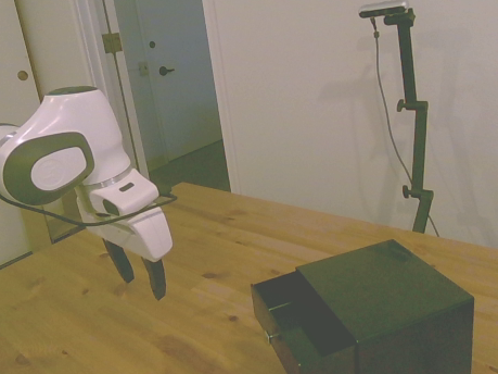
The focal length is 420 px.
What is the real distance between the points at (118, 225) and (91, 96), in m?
0.199
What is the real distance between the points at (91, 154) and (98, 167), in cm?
3.2
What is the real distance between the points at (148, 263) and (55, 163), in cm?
21.1
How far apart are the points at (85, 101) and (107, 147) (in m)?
0.070
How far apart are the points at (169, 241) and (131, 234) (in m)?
0.056
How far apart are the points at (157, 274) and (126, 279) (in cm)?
10.3
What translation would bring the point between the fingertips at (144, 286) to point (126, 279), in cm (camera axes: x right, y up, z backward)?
-3.6, 0.4, -1.9
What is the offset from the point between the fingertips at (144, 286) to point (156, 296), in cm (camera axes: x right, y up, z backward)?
2.9, -0.1, 4.0
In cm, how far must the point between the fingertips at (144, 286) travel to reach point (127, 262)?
5.2
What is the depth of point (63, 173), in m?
0.530
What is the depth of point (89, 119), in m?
0.568
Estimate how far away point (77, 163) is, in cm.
54.2
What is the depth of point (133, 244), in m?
0.621
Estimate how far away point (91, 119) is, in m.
0.570
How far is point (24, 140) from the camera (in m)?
0.511
